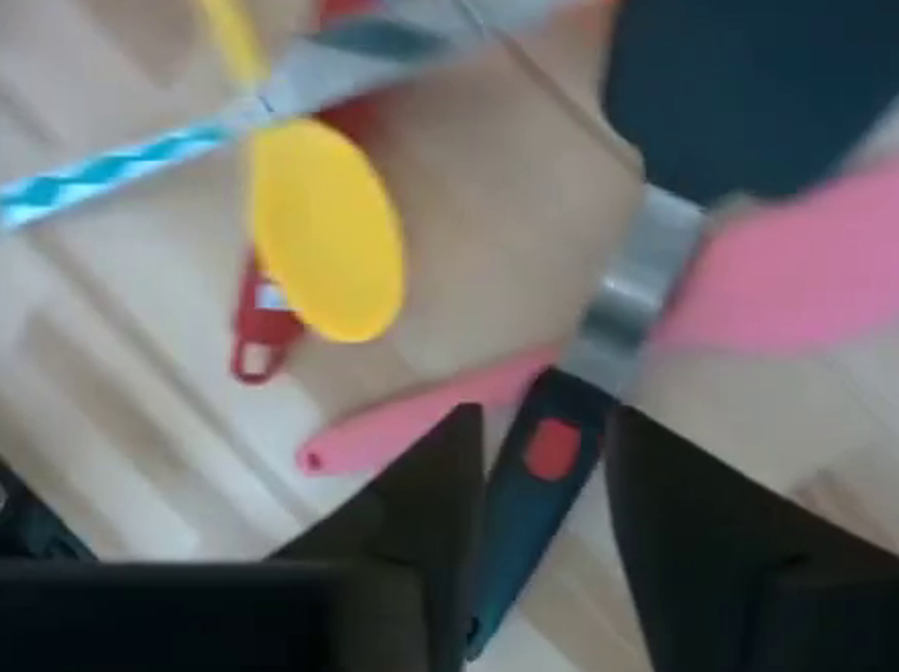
(1) If you cut the photo vertically between the pink spatula at (789, 263) and the yellow spoon at (325, 245), would the yellow spoon at (325, 245) be on the right-hand piece?
Solution: no
(2) Which way, left or right in the camera view, would the pink spatula at (789, 263) need to slide to close the horizontal gap with the yellow spoon at (325, 245)?
Solution: left
